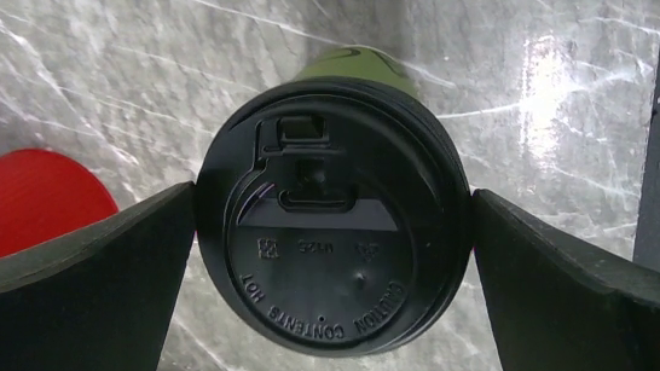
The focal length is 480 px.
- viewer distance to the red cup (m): 0.273
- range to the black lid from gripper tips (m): 0.014
